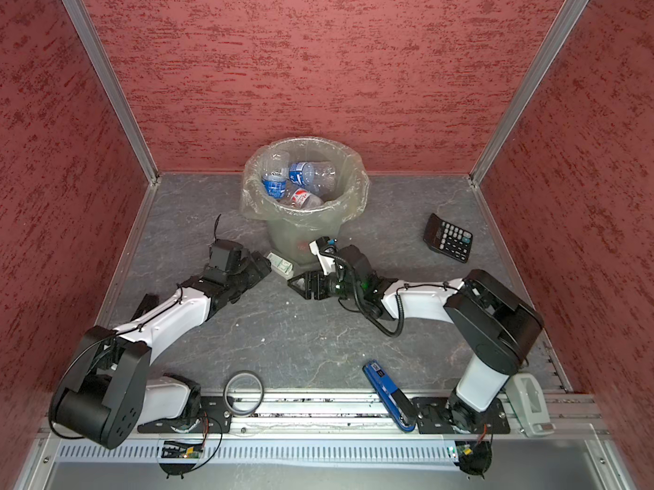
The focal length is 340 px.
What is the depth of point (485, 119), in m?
1.09
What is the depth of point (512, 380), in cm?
76.7
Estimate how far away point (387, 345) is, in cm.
86.0
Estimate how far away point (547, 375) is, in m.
0.82
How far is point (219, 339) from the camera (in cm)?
87.2
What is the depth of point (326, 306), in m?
0.93
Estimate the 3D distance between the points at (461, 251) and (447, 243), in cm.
4.5
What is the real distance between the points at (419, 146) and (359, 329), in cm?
65.2
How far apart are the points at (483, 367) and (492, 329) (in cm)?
12.0
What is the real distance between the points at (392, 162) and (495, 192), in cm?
36.3
